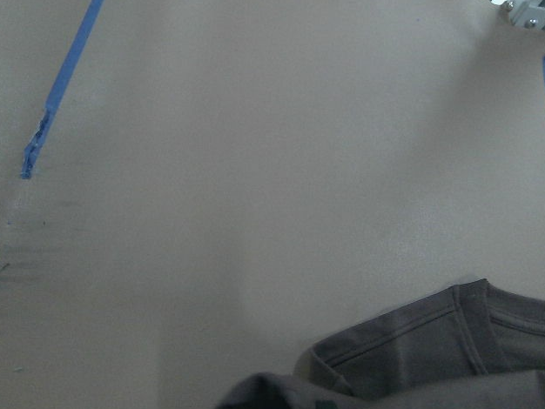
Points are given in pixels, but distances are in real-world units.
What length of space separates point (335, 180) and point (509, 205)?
0.134 meters

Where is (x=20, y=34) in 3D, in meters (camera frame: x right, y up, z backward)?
(-0.196, 0.132, -0.314)

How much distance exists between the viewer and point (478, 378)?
244mm

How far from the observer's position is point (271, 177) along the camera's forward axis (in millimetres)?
288

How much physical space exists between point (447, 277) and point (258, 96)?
191mm

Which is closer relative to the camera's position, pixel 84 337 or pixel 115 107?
pixel 84 337

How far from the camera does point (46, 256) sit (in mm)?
247

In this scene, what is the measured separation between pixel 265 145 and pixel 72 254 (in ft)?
0.486

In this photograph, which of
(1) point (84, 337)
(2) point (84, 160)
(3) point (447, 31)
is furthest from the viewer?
(3) point (447, 31)

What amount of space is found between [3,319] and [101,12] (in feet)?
0.811

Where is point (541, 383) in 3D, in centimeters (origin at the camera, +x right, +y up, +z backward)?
(16.4, -10.9, -24.4)

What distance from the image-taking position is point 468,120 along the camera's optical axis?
332 millimetres

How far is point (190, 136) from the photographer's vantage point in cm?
29.4

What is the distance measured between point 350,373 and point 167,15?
309 mm

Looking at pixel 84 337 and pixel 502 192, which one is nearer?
pixel 84 337

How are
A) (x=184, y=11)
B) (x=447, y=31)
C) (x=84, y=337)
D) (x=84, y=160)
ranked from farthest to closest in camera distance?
(x=447, y=31), (x=184, y=11), (x=84, y=160), (x=84, y=337)

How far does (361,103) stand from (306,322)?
0.591 ft

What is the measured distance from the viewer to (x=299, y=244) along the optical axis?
27.0 cm

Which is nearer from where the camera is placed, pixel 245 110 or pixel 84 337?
pixel 84 337

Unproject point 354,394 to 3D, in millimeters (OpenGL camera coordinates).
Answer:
(47, -110, -233)

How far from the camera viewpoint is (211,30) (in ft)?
1.115

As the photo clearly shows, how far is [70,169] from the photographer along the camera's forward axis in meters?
0.272

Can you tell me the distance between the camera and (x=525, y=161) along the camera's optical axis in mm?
322
